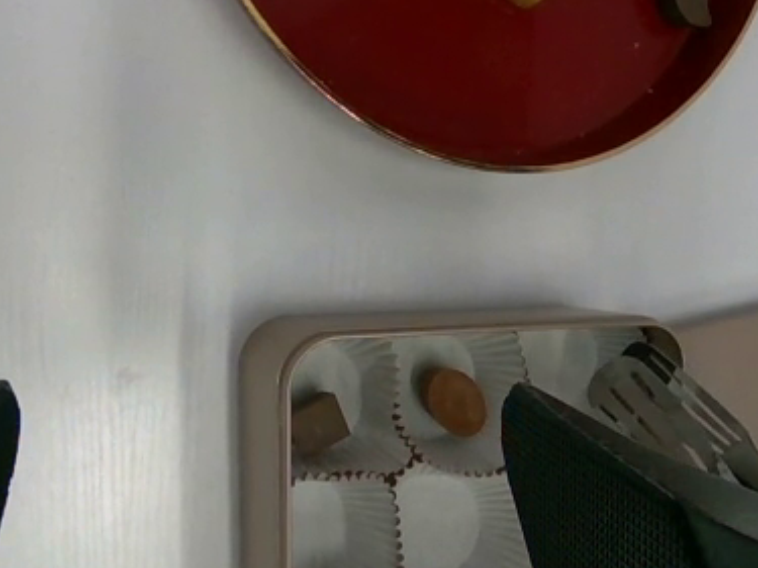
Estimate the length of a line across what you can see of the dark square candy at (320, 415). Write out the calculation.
Actual size ≈ 2.5 cm
Opposite edges: (320, 393), (320, 453)
Apparent size = 453 - 393 = 60 px
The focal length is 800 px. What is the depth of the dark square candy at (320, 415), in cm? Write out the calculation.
Depth = focal length * actual size / apparent size = 800 * 2.5 / 60 = 33.3 cm
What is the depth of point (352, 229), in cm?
34.5
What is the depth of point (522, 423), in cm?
13.8
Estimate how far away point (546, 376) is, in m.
0.372
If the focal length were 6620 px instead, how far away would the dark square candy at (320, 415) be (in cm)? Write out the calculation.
Depth = focal length * actual size / apparent size = 6620 * 2.5 / 60 = 275.8 cm
